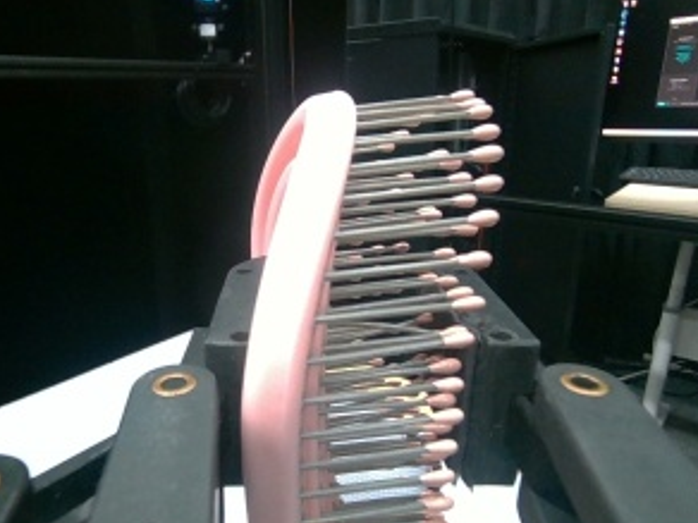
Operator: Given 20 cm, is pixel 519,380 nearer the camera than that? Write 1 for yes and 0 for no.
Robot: 1
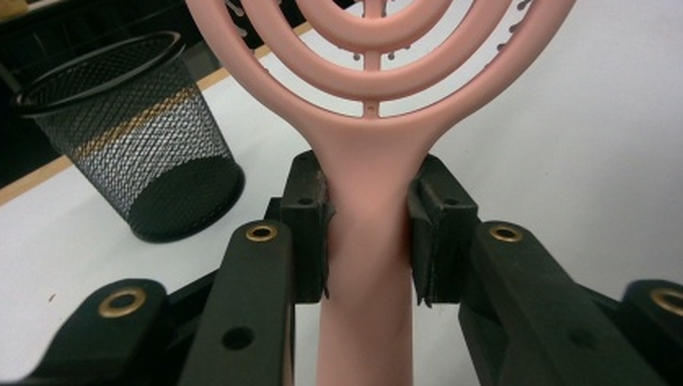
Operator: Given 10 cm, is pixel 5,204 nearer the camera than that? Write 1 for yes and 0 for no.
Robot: 0
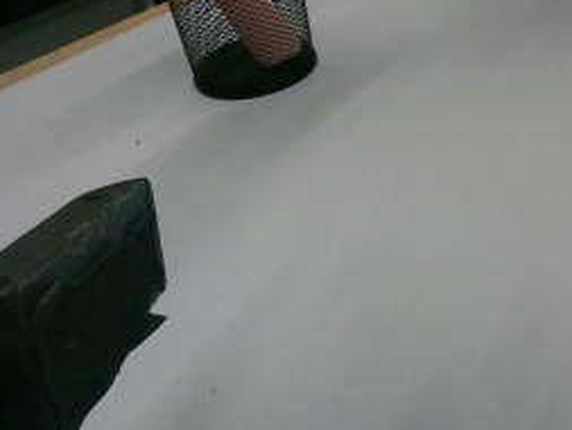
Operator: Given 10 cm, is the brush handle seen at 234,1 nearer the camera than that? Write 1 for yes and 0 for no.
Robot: 0
